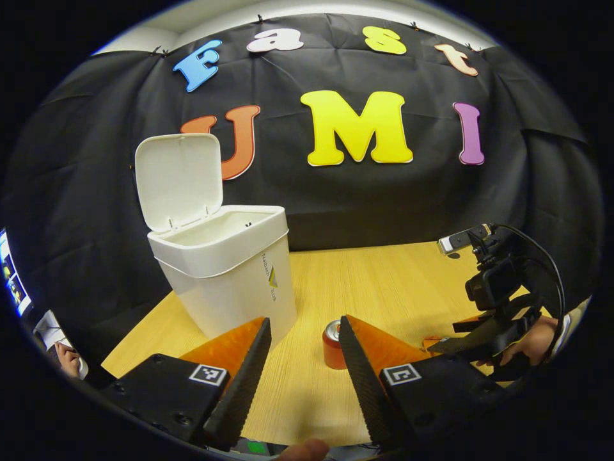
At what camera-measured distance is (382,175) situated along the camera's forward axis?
58.5 centimetres

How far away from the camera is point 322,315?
1.362 feet

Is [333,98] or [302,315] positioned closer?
[302,315]

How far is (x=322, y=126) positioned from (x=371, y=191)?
27.7 centimetres

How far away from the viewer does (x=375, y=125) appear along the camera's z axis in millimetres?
529

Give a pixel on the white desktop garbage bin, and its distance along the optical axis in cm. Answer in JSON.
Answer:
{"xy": [235, 269], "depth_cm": 23.3}

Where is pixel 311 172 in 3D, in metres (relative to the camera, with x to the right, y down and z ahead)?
(0.012, -0.202, 0.604)

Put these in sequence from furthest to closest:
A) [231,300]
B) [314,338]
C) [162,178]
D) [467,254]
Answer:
[467,254], [314,338], [162,178], [231,300]

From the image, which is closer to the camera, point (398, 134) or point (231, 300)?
point (231, 300)

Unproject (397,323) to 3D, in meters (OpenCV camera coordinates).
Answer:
(0.186, 0.215, 0.352)

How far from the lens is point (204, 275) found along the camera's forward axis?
211 mm

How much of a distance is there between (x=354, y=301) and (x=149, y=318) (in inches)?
21.38

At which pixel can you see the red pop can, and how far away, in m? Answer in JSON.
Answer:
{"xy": [332, 346], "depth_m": 0.238}

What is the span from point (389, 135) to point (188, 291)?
674 mm

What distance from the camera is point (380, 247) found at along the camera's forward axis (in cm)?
71.0

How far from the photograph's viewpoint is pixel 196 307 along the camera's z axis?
0.889 feet

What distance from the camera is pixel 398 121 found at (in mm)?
516

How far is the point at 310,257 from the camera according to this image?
0.69 m

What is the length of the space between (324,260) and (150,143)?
59.8 centimetres
